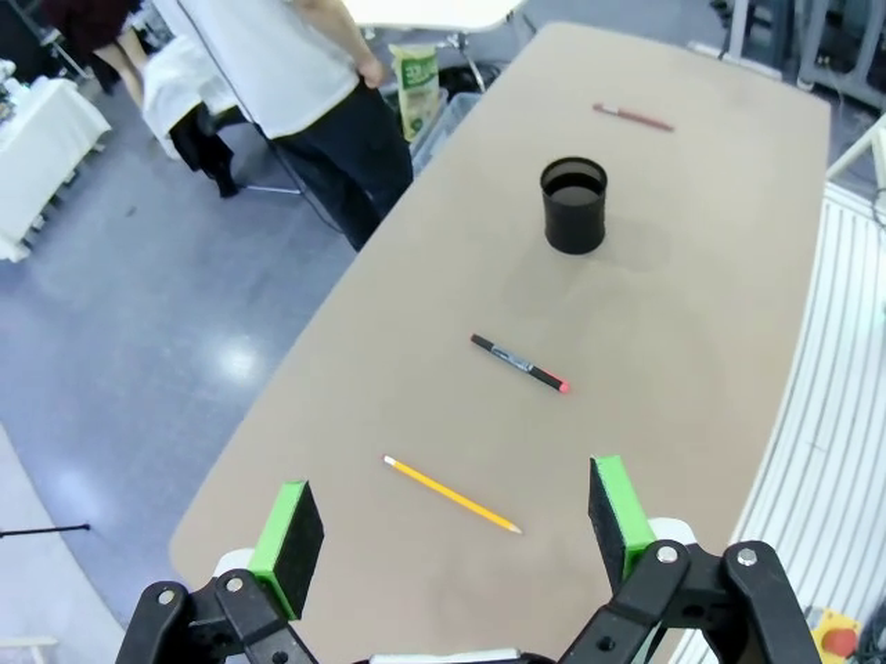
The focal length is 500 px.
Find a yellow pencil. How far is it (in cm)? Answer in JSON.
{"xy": [404, 469], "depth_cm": 56.7}
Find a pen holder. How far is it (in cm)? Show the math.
Pixel: (573, 180)
Edge pixels: (544, 205), (604, 205)
Apparent size = 604 - 544 = 60 px
True size: about 7.3 cm
Depth = focal length * true size / apparent size = 500 * 7.3 / 60 = 60.8 cm
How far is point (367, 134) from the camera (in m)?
1.23
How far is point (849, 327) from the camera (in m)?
0.64
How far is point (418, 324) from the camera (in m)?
0.65
